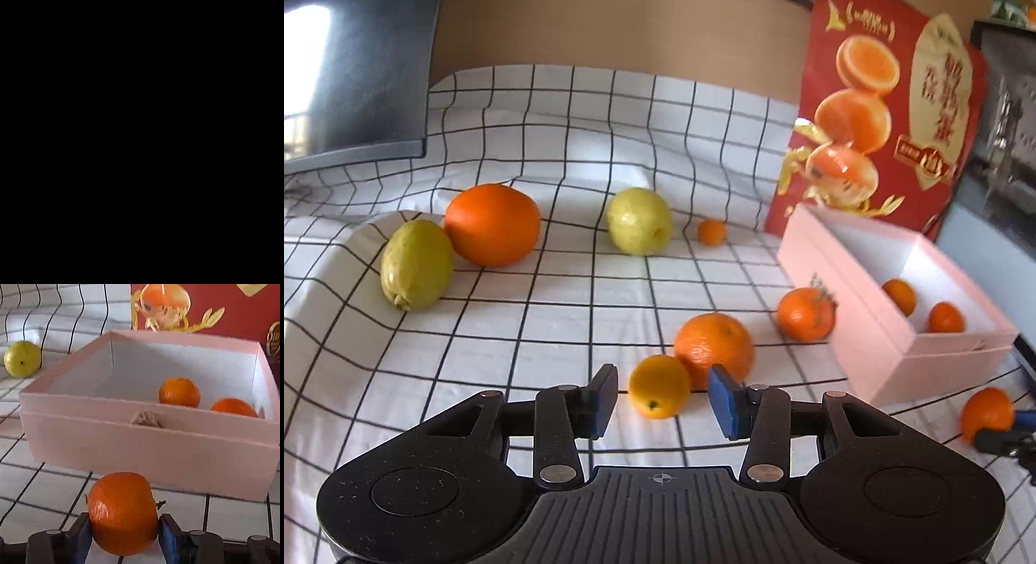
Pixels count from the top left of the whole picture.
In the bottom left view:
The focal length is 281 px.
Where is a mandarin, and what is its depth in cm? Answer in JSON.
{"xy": [122, 512], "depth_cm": 11.7}
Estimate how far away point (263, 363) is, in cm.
25.0
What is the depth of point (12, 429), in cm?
29.7
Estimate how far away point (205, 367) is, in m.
0.33
